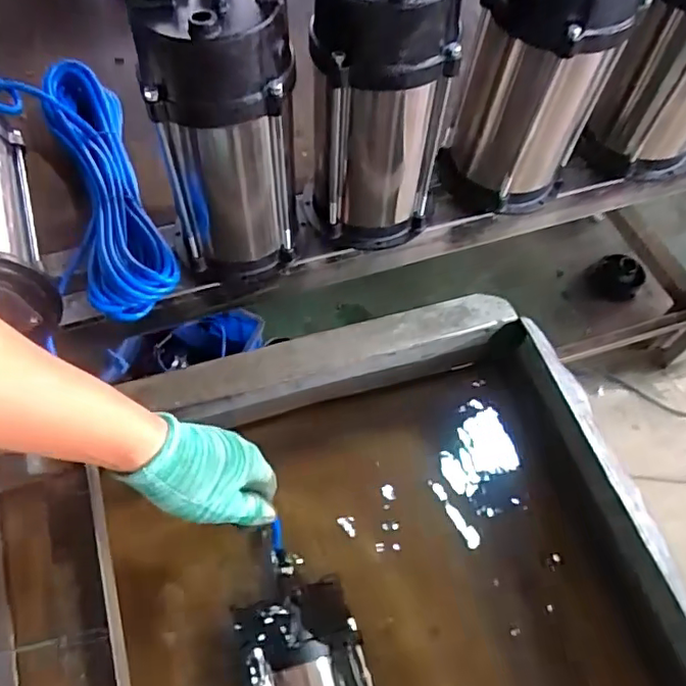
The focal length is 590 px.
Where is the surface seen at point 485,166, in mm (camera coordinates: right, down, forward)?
(151, -188, 653)

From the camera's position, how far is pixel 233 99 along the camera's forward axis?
42.8 cm

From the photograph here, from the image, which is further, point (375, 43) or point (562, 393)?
point (562, 393)

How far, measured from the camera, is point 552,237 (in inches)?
64.93

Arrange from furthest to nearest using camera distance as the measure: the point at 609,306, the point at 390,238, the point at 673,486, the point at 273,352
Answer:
the point at 609,306 → the point at 673,486 → the point at 390,238 → the point at 273,352

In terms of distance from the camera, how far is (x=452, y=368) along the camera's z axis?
663 millimetres

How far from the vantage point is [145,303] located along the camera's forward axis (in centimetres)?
56.3

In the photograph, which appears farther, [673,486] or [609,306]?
[609,306]

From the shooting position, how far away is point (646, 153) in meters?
0.69

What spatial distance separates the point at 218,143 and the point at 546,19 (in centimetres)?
29.5

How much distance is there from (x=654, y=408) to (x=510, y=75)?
1.08m

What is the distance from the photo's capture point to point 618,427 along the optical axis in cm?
134.5

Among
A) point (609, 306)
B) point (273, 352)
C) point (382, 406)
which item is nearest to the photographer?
point (273, 352)

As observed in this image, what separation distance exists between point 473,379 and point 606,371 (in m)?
0.91

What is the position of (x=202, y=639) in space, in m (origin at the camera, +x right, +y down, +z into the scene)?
(-0.135, 0.285, 0.549)

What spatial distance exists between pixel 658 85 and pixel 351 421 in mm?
482

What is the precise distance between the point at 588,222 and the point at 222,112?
1540 millimetres

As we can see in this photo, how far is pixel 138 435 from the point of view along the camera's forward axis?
15.01 inches

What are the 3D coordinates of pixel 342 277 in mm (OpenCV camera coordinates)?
(-2, -74, 668)

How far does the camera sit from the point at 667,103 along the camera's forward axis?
63.7cm

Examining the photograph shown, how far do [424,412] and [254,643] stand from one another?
321mm

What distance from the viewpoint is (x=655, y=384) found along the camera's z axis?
4.740 feet

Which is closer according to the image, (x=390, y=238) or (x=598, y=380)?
(x=390, y=238)
